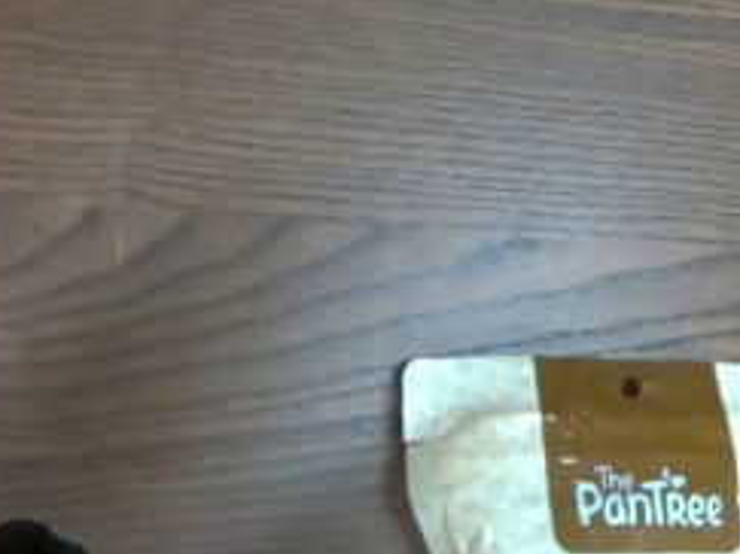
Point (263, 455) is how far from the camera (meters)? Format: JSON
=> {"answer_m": 0.34}
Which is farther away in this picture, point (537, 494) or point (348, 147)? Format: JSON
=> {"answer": "point (348, 147)"}
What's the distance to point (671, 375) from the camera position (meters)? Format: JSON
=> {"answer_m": 0.34}
